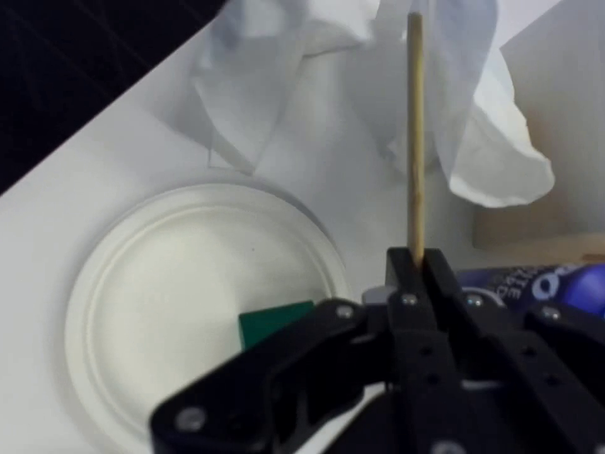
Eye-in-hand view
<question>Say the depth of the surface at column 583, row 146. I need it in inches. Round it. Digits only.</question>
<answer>10</answer>
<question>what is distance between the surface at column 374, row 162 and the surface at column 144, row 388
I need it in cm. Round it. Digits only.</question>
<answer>20</answer>
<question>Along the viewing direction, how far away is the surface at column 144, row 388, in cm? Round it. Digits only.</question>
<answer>26</answer>
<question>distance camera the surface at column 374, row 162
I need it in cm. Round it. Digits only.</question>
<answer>31</answer>
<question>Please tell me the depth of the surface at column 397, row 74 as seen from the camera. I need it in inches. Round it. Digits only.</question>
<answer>13</answer>
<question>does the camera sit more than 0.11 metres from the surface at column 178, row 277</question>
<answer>yes</answer>
